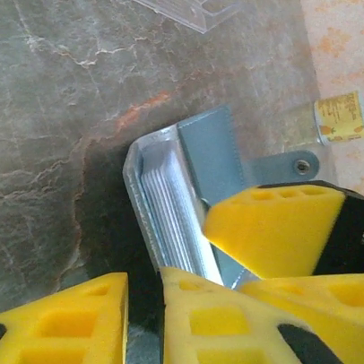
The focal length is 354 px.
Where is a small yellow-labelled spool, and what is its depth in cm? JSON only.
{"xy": [341, 117], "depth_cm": 52.0}
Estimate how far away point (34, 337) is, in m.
0.063
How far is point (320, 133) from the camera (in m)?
0.542
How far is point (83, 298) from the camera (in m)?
0.075
